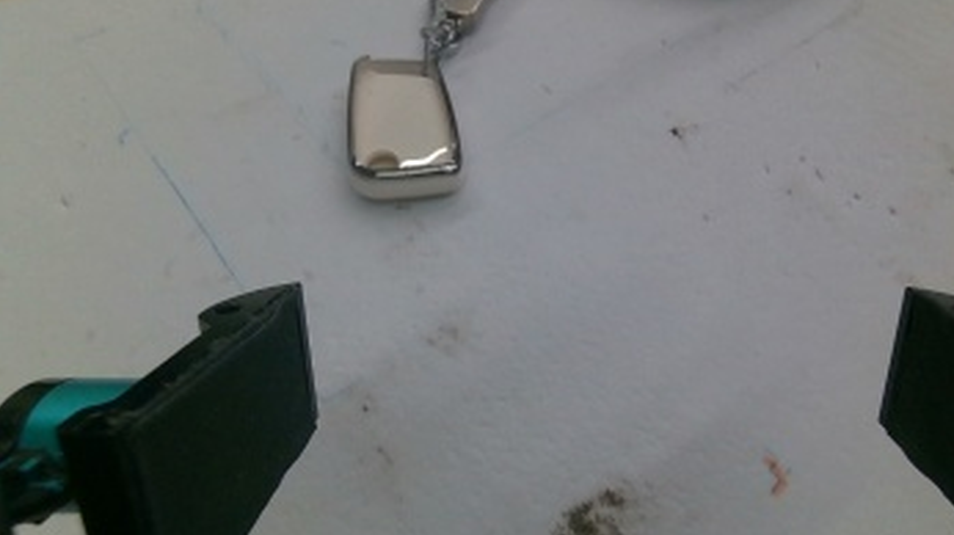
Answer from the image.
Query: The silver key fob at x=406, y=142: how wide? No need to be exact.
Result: roughly 4 centimetres
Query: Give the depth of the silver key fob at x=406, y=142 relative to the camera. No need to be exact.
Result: It's 22 centimetres away.
